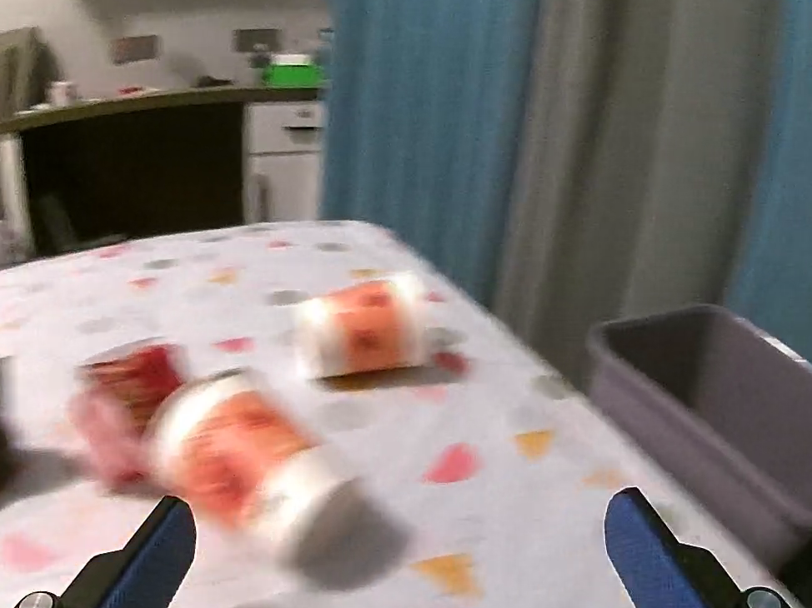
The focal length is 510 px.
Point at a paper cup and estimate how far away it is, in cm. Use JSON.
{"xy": [363, 327], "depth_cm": 32.9}
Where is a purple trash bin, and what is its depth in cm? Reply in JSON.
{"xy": [761, 436], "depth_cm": 41.6}
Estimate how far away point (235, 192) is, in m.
1.377
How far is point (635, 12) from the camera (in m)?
0.404
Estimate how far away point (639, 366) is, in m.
0.412
